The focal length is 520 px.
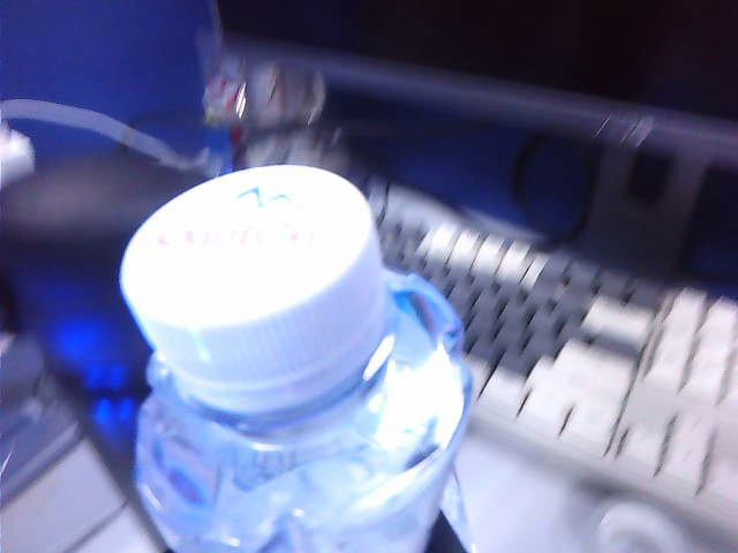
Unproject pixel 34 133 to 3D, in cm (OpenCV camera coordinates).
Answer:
(-35.5, -14.8, 54.7)

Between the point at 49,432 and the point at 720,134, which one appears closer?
the point at 720,134

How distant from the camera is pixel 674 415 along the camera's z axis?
0.934ft

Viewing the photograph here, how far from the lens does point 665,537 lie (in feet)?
0.841

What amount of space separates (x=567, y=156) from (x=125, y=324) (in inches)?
14.39

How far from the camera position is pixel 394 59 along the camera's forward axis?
344 mm

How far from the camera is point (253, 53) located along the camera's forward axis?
0.433 meters

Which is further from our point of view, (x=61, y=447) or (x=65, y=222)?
(x=61, y=447)

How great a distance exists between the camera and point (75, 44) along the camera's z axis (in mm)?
546

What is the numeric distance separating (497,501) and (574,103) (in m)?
0.221

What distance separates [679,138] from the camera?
0.850ft

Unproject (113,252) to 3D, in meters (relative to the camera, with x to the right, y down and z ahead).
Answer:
(-0.068, -0.006, 0.137)

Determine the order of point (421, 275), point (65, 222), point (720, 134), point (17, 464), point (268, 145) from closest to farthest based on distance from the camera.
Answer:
point (65, 222)
point (720, 134)
point (17, 464)
point (421, 275)
point (268, 145)

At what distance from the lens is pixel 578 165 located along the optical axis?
0.415 meters

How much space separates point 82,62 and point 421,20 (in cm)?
42.0

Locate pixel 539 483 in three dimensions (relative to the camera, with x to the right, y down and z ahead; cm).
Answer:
(9.2, 11.8, 29.7)

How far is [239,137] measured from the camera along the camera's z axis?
0.557 m

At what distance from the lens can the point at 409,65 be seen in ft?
1.109

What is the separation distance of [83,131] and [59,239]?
1.746 ft

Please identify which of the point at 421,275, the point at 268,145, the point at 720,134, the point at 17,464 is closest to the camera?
the point at 720,134

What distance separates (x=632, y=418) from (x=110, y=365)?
10.23 inches

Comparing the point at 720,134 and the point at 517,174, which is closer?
the point at 720,134

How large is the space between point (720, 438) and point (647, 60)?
0.641ft
